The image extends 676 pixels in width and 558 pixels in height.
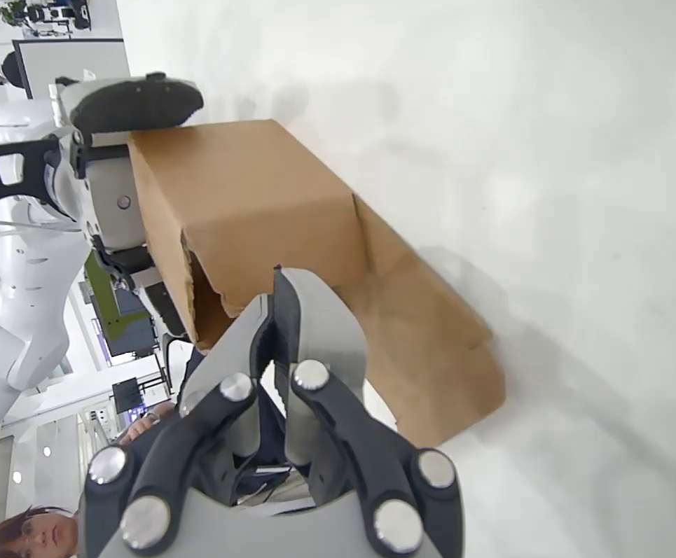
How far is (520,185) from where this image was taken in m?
0.096

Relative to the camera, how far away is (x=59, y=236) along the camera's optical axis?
0.287 m

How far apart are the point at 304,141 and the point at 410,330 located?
10.8 cm

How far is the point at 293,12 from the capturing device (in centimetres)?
14.9

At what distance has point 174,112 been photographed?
14.9cm

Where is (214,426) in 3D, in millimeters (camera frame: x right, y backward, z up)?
(-28, -71, -34)

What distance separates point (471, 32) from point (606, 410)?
0.108 metres

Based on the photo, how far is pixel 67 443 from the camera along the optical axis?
487.5cm

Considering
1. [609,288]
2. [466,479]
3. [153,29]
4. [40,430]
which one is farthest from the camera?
[40,430]

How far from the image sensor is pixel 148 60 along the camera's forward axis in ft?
1.171

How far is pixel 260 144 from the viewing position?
0.534 ft

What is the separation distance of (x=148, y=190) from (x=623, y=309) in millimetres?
172

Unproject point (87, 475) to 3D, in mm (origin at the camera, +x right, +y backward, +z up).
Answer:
(-50, -57, -40)

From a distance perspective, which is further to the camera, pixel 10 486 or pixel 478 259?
pixel 10 486

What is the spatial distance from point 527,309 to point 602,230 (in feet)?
0.096

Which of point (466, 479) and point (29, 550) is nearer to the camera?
point (466, 479)

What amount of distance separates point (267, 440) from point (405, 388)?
626 mm

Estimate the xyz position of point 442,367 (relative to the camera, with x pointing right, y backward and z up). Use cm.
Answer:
(3.9, -13.3, -3.4)

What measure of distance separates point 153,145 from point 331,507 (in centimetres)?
15.8

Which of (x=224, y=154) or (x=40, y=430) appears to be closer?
(x=224, y=154)

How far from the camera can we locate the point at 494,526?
0.442 ft

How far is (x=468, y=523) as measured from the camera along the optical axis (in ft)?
0.483

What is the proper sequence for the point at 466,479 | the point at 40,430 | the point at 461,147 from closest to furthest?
1. the point at 461,147
2. the point at 466,479
3. the point at 40,430
